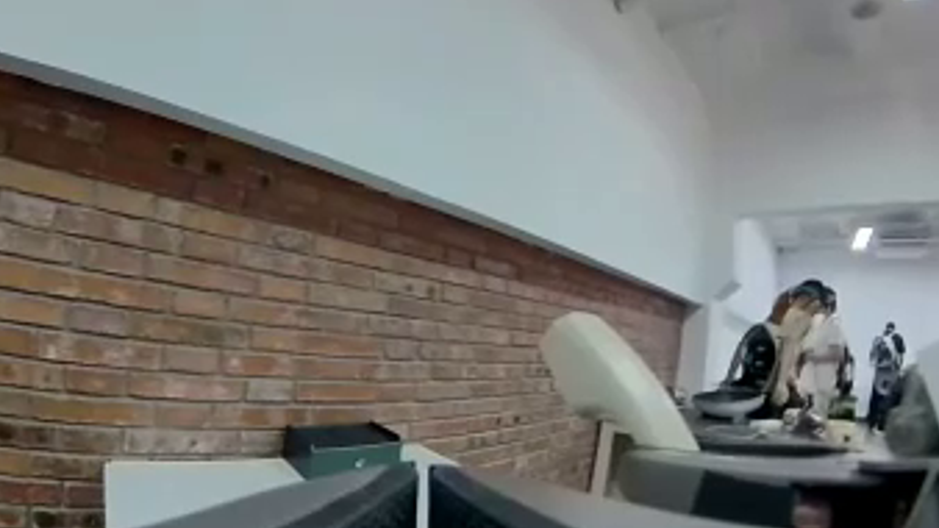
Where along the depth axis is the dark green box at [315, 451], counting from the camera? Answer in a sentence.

Its depth is about 33 inches.

